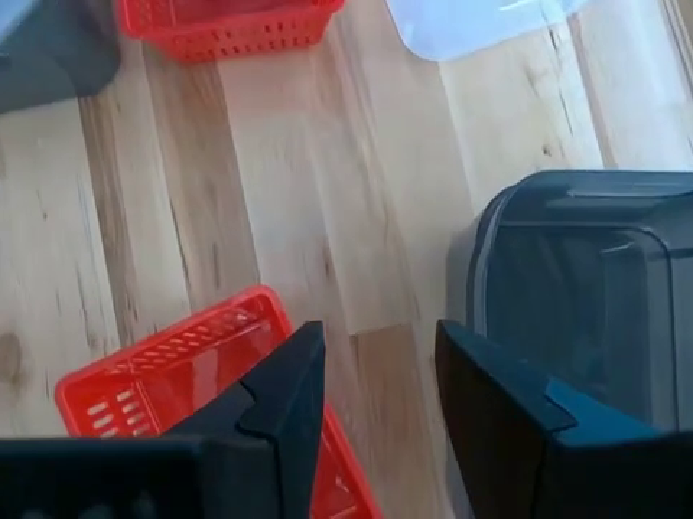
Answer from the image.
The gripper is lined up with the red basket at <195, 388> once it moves 0.09 m left and 0.11 m down.
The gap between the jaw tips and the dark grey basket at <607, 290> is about 0.23 m.
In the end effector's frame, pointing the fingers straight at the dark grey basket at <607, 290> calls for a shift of 0.15 m right and 0.06 m down.
